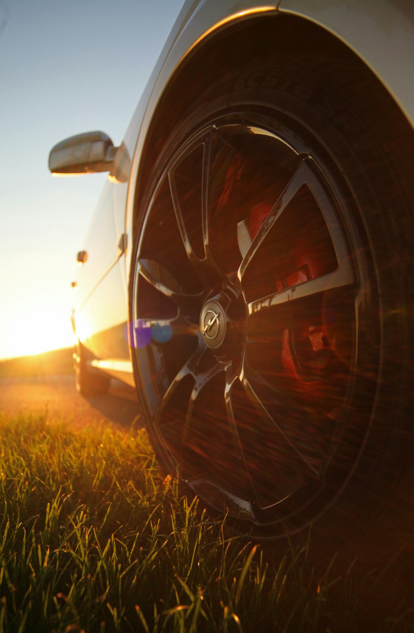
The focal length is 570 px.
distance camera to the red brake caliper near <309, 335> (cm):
61.4
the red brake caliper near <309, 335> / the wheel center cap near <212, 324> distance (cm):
12.6
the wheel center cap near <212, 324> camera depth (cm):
68.4
